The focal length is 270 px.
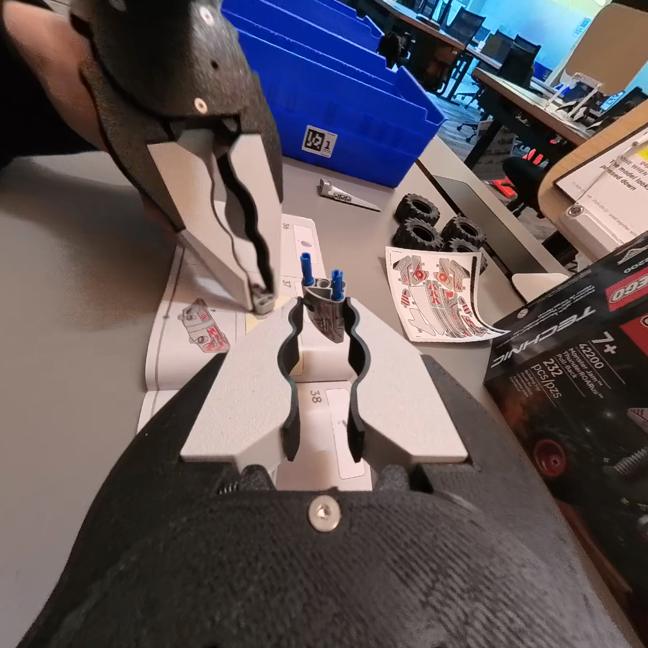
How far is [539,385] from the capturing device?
204mm

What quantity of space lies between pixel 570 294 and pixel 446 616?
26.6 centimetres

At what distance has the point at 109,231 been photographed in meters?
0.208

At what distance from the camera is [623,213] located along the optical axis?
0.257 metres

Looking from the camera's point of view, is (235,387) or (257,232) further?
(257,232)

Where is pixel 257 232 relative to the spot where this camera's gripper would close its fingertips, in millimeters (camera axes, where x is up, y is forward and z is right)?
(44, 21, -43)

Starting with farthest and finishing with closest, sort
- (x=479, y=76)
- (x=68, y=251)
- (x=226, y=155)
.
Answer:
(x=479, y=76)
(x=68, y=251)
(x=226, y=155)

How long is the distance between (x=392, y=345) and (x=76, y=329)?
0.600 feet

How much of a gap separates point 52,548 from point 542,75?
7.565 metres

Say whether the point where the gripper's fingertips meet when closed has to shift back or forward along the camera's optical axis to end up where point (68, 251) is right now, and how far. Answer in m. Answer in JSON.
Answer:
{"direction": "forward", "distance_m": 0.035}

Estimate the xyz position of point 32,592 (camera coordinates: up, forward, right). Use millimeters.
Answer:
(-103, 104, -112)

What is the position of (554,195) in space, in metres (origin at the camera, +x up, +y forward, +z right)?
(0.143, 0.302, 0.257)

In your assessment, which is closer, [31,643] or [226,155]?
[31,643]

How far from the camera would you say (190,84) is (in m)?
0.137

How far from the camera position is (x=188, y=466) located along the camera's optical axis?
6.1 cm

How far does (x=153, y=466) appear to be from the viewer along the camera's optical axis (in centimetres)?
6.0

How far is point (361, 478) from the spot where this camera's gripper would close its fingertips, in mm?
112

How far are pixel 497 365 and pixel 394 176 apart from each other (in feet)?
0.993

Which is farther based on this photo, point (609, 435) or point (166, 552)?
point (609, 435)

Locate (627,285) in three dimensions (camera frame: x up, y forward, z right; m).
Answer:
(0.025, 0.175, 0.195)

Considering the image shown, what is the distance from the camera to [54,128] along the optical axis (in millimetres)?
174

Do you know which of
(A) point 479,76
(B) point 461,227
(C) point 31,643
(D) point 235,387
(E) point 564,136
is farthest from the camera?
(A) point 479,76

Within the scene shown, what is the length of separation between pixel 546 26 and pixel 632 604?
7.160 metres

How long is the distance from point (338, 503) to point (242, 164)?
17.8cm

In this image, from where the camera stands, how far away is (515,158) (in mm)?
1900

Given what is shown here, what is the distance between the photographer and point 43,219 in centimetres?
19.5

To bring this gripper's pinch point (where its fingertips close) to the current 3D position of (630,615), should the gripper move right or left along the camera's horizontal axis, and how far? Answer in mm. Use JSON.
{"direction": "right", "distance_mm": 189}
